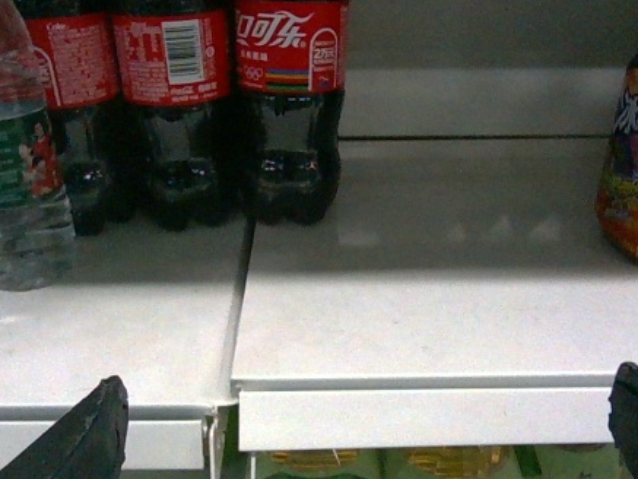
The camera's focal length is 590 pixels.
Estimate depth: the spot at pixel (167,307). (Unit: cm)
36.8 cm

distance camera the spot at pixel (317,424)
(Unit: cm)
28.3 cm

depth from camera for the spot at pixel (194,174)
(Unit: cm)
43.0 cm

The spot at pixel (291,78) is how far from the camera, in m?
0.386 m

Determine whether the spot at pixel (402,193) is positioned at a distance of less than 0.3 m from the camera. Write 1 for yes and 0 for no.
0

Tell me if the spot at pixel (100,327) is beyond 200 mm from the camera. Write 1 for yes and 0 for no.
1

